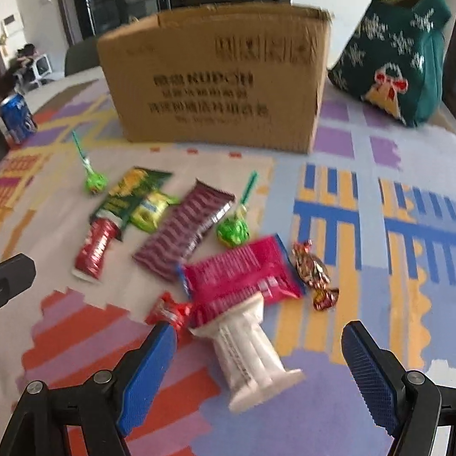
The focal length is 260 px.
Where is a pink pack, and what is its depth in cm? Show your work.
Location: (242, 279)
Edges: (188, 295), (290, 264)
Size in pixels = √((290 − 188)² + (295 − 264)²) = 107 px
True size ≈ 7.7 cm
Distance from the camera = focal length × true size / size in pixels = 260 × 7.7 / 107 = 18.7 cm
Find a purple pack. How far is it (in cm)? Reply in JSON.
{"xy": [183, 230], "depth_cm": 20.9}
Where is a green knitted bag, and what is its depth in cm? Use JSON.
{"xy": [395, 56], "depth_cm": 24.8}
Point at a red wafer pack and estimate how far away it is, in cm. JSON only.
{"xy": [96, 247], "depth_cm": 18.9}
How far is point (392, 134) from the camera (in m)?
0.307
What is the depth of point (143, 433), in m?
0.132
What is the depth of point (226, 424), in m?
0.140
